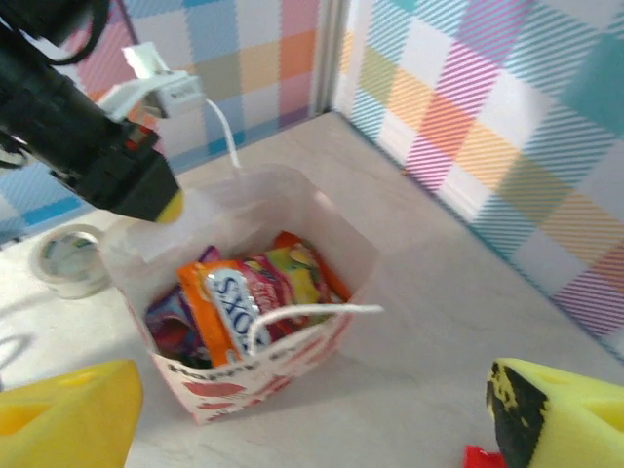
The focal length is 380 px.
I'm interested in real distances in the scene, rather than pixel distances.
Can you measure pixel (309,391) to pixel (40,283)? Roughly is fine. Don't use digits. Forty-two centimetres.
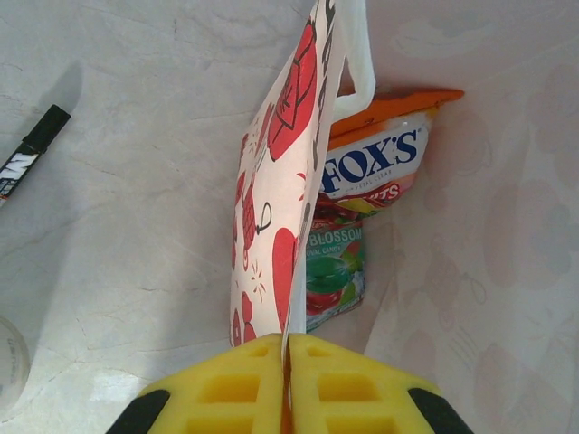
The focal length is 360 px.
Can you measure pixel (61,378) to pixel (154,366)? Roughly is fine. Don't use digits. Seven centimetres.
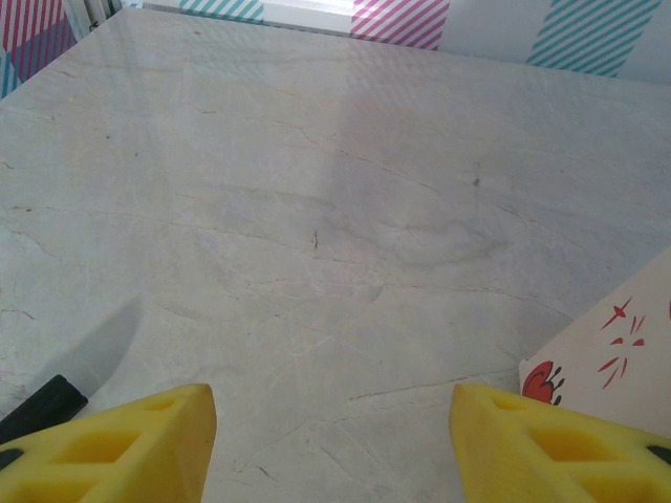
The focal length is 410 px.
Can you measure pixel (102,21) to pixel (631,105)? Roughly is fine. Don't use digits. Fifty centimetres.
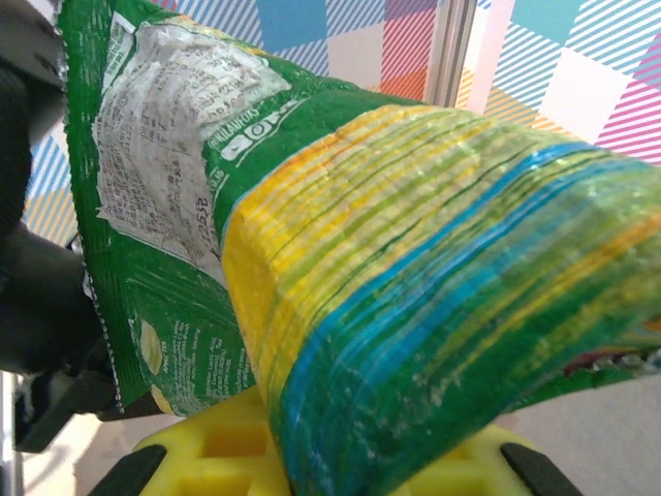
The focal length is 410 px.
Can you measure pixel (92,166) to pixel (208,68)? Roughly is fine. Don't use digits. Five centimetres.
